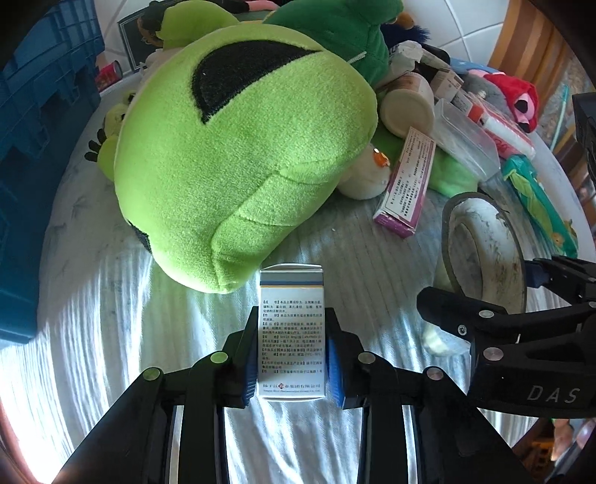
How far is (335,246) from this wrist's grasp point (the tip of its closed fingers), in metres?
0.051

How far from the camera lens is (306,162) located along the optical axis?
67 millimetres

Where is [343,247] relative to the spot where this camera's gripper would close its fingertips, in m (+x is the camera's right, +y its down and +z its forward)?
(0.032, -0.039, 0.016)

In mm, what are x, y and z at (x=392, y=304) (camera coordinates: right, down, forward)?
(61, 31, 132)

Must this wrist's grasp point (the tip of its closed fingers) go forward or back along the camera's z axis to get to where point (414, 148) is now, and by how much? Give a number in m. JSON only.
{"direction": "forward", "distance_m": 0.021}

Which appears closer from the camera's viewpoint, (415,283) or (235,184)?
(235,184)

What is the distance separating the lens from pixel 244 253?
97 millimetres

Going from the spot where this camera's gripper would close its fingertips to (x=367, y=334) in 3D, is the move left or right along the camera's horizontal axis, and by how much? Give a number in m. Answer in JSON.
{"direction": "right", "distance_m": 0.044}

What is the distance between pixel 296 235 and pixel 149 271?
4.14 inches

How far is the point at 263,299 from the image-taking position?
0.326ft

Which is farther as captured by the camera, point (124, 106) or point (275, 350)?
point (124, 106)

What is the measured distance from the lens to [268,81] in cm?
5.0

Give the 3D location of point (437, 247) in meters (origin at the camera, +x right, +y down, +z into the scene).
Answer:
(0.108, -0.005, 0.148)

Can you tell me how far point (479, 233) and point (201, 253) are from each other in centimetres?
18.6

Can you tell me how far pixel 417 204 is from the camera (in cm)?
14.0

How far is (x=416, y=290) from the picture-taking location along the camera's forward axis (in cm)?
13.5

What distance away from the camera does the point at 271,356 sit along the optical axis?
0.294 feet

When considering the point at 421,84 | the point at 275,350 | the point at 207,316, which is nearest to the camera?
the point at 275,350

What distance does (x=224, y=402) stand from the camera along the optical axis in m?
0.065

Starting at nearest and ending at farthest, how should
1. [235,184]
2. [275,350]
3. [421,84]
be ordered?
[235,184]
[275,350]
[421,84]

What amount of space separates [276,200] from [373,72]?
0.465 feet

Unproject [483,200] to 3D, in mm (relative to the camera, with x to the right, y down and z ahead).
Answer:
(127, -36, 111)

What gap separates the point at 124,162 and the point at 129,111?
2.0 cm

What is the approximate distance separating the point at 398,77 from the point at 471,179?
0.396 ft

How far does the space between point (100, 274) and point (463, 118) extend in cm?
37.6

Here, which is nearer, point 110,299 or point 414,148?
point 110,299

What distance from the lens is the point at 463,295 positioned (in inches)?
3.56
